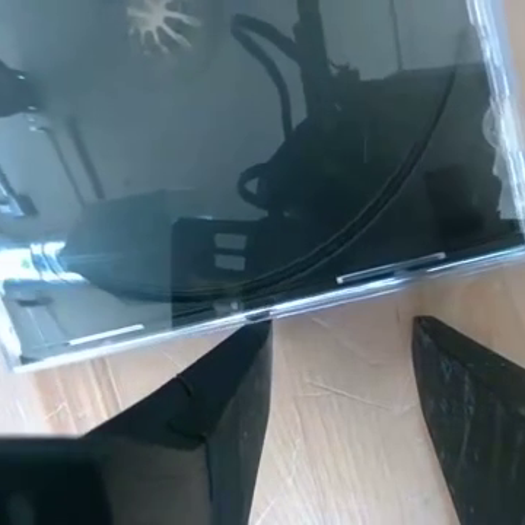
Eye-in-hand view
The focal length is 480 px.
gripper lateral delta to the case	1.2in left
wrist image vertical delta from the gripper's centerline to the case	1.6in up
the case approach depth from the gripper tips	0.4in
